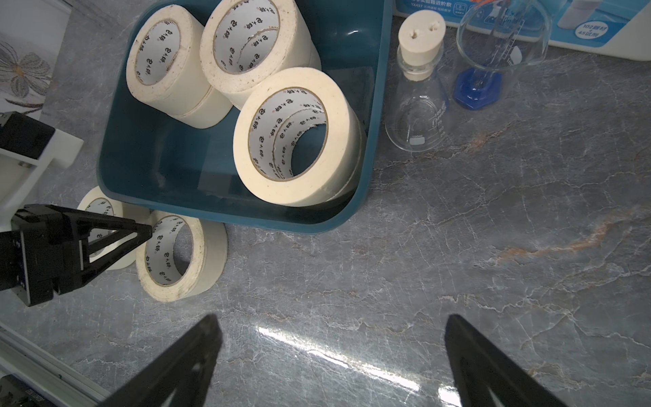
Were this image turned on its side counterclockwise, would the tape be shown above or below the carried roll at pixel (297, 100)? below
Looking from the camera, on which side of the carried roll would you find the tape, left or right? left
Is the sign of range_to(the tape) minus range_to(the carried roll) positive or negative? positive
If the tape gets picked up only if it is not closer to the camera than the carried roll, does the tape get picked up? yes
